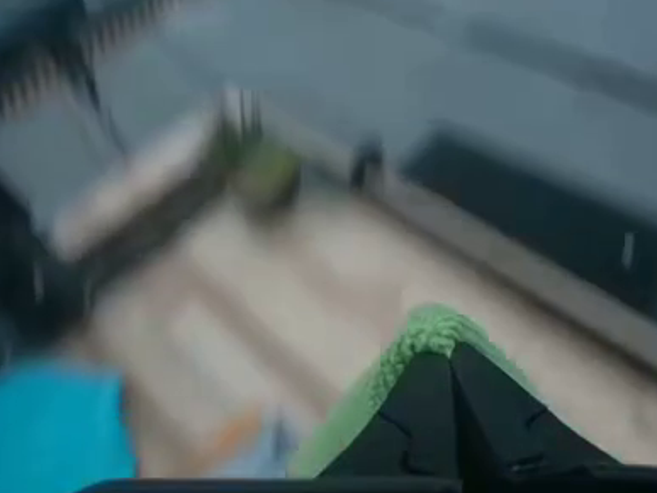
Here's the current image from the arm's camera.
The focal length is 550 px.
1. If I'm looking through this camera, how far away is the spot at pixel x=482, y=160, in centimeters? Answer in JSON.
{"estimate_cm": 104.9}
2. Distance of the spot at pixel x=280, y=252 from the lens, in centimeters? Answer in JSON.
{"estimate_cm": 67.2}
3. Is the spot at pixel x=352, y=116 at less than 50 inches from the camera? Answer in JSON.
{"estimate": false}
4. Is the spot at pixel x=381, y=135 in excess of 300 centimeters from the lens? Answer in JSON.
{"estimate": false}
